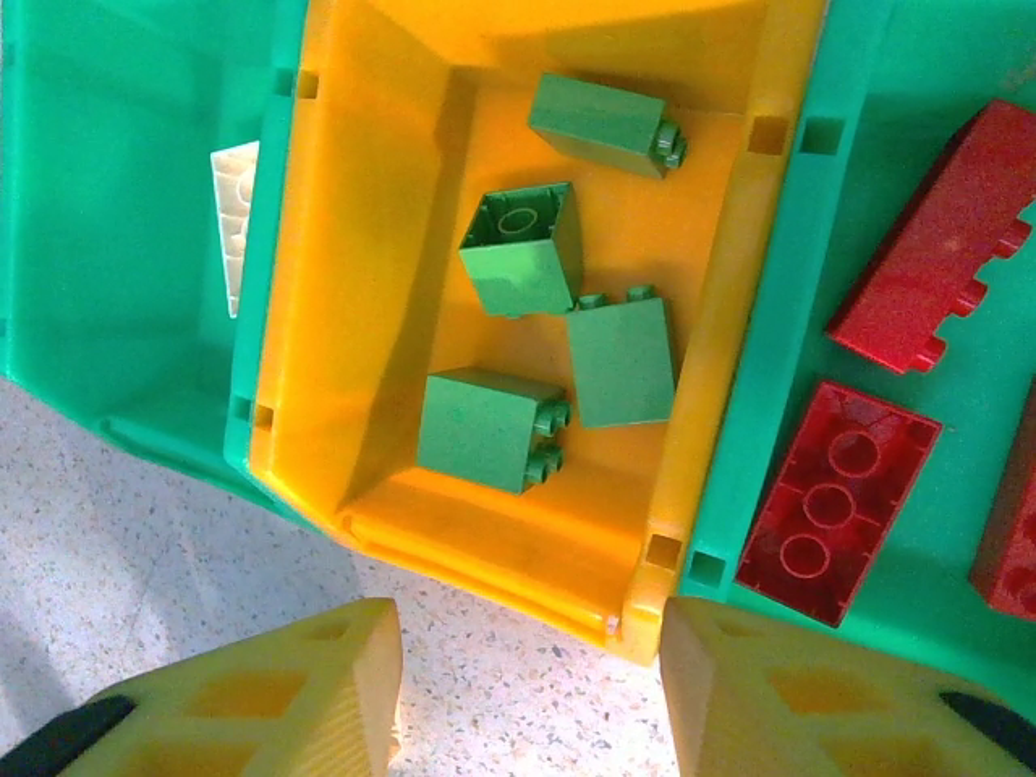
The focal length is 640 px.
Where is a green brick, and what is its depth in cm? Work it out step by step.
Position in the image: (617, 340)
Edges: (614, 304), (630, 423)
Size in pixels = sqrt((630 - 614)^2 + (423 - 304)^2) = 120 px
Real size: about 3.7 cm
Depth = focal length * real size / size in pixels = 640 * 3.7 / 120 = 19.7 cm
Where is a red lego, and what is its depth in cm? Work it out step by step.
Position in the image: (959, 222)
Edges: (907, 208), (986, 261)
Size in pixels = sqrt((986 - 907)^2 + (261 - 208)^2) = 95 px
Real size: about 2.2 cm
Depth = focal length * real size / size in pixels = 640 * 2.2 / 95 = 14.8 cm
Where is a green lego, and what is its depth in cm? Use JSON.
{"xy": [594, 122], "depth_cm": 17.8}
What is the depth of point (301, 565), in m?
0.283
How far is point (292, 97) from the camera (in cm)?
16.2
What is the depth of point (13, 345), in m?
0.219
